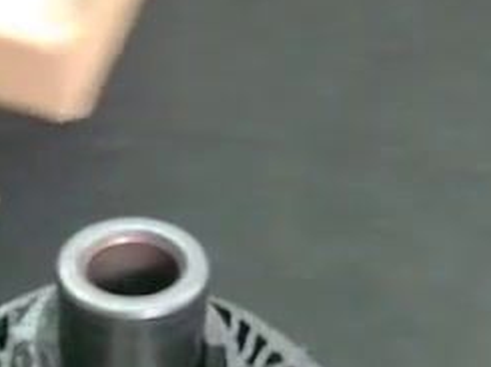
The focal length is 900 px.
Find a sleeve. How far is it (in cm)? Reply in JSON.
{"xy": [131, 365], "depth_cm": 11.1}
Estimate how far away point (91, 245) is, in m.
0.118
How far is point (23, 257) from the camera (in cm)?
26.8
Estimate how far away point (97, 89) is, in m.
0.297
